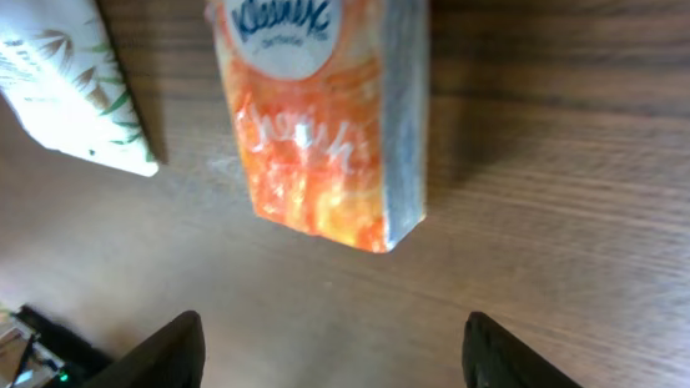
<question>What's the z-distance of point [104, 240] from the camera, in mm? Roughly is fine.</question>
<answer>approx. 286 millimetres</answer>
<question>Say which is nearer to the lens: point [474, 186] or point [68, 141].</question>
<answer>point [474, 186]</answer>
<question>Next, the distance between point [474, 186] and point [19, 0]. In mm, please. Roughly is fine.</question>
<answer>approx. 158 millimetres</answer>
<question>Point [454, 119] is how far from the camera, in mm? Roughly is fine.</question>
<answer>approx. 109 millimetres</answer>
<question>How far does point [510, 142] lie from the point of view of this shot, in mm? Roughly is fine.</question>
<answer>approx. 105 millimetres</answer>
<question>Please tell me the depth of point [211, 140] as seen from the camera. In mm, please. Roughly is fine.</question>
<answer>approx. 167 millimetres</answer>
